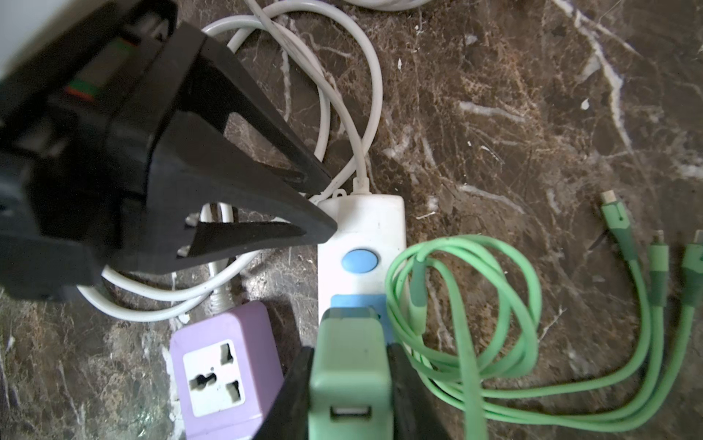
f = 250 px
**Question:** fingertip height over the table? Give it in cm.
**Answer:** About 7.0 cm

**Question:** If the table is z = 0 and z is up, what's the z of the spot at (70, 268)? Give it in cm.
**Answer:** About 11.0 cm

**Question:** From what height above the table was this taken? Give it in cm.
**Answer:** About 16.8 cm

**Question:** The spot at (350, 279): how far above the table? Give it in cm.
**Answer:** About 3.0 cm

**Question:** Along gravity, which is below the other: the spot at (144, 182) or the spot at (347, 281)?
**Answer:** The spot at (347, 281)

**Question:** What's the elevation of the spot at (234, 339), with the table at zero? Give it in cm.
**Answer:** About 3.1 cm

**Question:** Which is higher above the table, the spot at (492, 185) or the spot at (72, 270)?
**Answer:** The spot at (72, 270)

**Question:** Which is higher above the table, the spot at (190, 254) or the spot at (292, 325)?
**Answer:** The spot at (190, 254)

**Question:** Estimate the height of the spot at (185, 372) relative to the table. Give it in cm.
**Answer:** About 3.1 cm

